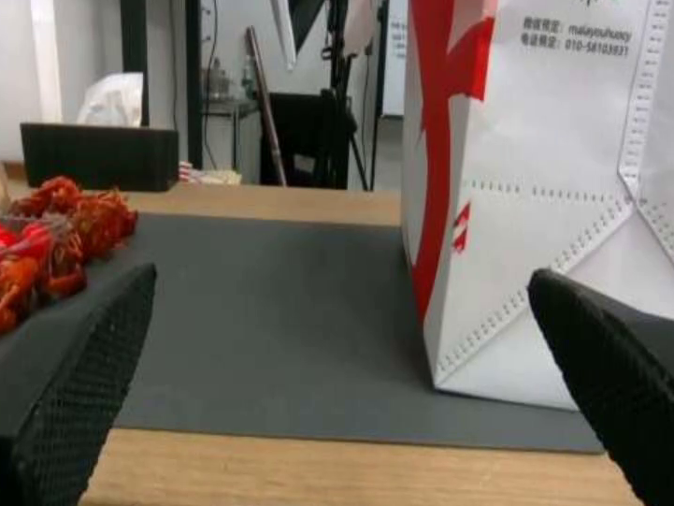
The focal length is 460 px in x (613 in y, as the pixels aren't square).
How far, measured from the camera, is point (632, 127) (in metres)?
0.237

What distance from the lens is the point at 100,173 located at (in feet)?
2.358

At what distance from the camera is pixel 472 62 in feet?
0.772

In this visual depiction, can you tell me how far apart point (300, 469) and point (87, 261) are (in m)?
0.319

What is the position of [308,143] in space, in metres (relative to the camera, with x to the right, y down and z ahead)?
(-0.180, -0.496, 2.780)

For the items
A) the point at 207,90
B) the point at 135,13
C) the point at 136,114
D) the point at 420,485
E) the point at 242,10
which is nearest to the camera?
the point at 420,485

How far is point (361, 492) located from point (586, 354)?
123mm

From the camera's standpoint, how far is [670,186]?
0.240 meters

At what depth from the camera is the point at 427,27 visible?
12.10 inches

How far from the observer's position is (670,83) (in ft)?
0.762

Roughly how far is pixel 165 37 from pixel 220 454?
114.7cm

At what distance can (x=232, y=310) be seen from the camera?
35.5cm

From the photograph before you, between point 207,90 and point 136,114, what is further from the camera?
point 207,90

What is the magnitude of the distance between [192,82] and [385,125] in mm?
1620

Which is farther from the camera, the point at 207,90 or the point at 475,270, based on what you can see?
the point at 207,90

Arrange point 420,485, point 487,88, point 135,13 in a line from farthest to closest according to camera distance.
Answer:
point 135,13 → point 487,88 → point 420,485

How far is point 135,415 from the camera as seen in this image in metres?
0.238

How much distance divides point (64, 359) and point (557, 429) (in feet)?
0.782

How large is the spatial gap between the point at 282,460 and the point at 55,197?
0.455 m

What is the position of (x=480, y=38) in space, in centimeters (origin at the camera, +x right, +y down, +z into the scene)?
(7.0, -7.9, 23.1)

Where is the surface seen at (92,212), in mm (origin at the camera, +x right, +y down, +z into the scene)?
(-274, -34, 491)

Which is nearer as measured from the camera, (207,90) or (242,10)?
(207,90)

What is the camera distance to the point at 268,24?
271.6cm
